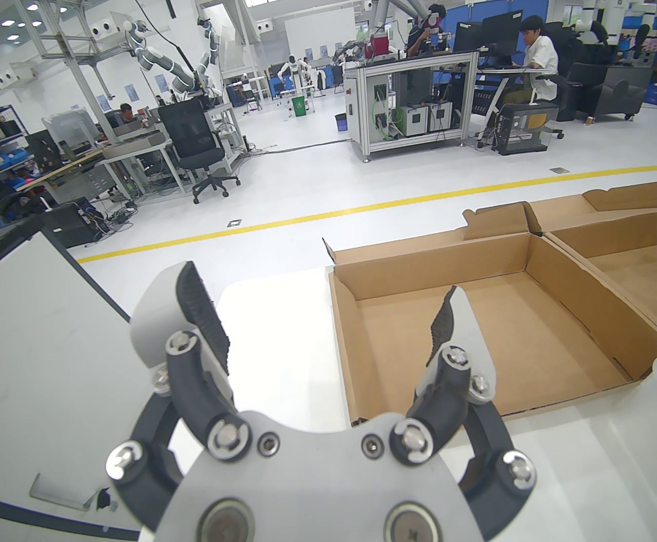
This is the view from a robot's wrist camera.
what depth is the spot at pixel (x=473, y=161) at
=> 253 centimetres
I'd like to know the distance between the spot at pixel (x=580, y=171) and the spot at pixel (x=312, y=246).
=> 259 centimetres
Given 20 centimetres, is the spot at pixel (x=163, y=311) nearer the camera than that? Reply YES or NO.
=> YES
